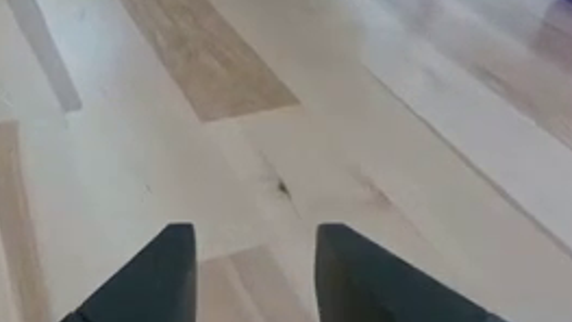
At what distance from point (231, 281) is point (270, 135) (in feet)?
0.273

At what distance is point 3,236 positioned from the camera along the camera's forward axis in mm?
228

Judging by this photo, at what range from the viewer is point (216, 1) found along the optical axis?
39.1cm

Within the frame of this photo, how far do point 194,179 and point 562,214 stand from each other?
133 mm

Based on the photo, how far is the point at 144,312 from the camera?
7.3cm

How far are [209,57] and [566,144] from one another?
0.160 m

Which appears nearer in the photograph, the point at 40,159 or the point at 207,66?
the point at 40,159

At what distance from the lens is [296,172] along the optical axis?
27.3cm

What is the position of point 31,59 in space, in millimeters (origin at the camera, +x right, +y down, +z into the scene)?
(-121, -48, 322)

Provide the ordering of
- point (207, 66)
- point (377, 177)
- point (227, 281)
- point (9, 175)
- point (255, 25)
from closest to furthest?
point (227, 281)
point (9, 175)
point (377, 177)
point (207, 66)
point (255, 25)

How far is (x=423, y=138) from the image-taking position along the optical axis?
0.986 feet

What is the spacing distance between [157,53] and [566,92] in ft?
0.625

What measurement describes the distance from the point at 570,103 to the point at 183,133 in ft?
0.575

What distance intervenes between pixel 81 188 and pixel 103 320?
0.190m

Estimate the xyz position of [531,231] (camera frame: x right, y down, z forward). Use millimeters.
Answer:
(84, 24, 260)

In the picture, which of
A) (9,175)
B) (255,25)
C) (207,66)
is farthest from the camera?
(255,25)

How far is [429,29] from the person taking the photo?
0.384 meters

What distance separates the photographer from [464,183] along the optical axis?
0.914ft

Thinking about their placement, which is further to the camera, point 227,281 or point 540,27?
point 540,27

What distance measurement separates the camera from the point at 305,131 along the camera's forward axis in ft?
0.973

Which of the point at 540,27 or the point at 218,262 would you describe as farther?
the point at 540,27

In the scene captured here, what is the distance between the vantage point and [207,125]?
29.2 cm

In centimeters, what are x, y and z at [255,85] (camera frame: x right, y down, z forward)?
(-1.5, -3.4, 32.2)
